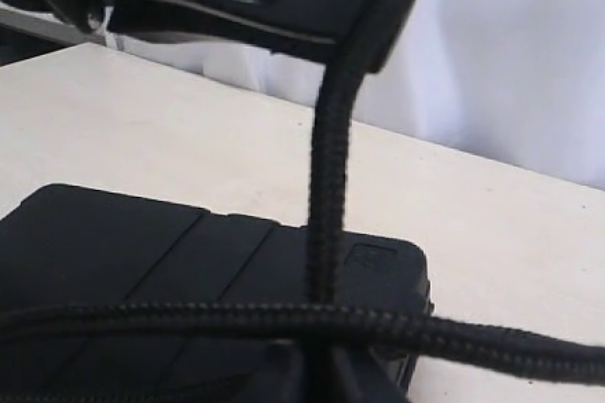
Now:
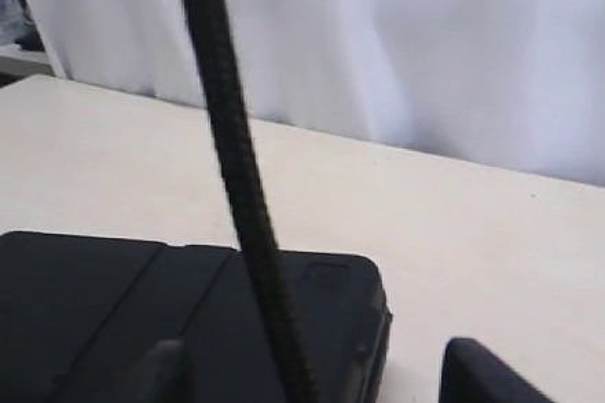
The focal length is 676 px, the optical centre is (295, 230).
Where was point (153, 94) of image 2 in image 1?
[201, 72]
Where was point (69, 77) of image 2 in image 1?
[119, 48]
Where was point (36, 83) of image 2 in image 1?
[85, 51]
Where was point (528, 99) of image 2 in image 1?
[587, 108]
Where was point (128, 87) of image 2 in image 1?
[177, 63]
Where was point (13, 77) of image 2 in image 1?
[62, 44]
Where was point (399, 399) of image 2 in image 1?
[431, 393]
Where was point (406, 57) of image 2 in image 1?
[464, 54]
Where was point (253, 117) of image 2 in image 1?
[300, 104]
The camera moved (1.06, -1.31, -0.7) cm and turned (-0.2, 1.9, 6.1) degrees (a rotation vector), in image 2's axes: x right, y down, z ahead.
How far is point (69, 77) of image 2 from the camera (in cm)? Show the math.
Same point in image 1: (119, 48)
Lens distortion: small
With the camera's turn undone = (119, 48) rotated by (0.2, -1.9, -6.1) degrees = (76, 65)
Parallax in y = 65 - 77 = -12 px
Pixels from centre = 65 - 230 = -165 px
Depth = (focal length * move down - pixels from centre * move ahead) / parallax = (676 * (-1.31) - (-165) * (-0.7)) / (-12) = (-885.56 - 115.5) / (-12) = -1001.06 / (-12) = 83.4 cm
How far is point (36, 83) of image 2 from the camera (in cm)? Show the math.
Same point in image 1: (85, 51)
Lens distortion: small
With the camera's turn undone = (85, 51) rotated by (0.2, -1.9, -6.1) degrees = (42, 71)
Parallax in y = 71 - 83 = -12 px
Pixels from centre = 71 - 230 = -159 px
Depth = (focal length * move down - pixels from centre * move ahead) / parallax = (676 * (-1.31) - (-159) * (-0.7)) / (-12) = (-885.56 - 111.3) / (-12) = -996.86 / (-12) = 83.1 cm
